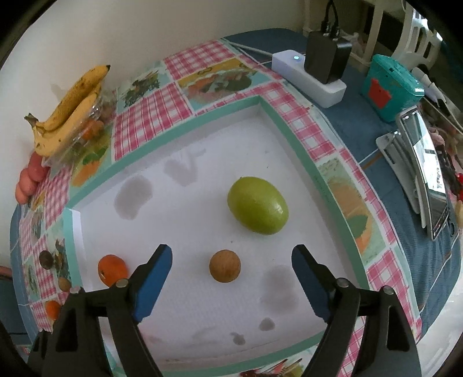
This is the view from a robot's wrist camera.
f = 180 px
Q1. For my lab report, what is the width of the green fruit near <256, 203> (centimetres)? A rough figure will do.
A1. 5 cm

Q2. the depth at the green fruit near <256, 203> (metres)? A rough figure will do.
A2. 0.13 m

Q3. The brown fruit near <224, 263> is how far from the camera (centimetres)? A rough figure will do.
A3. 13 cm

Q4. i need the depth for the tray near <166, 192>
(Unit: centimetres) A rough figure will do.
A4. 18 cm

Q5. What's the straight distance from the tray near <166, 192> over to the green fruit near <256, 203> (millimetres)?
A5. 101 mm

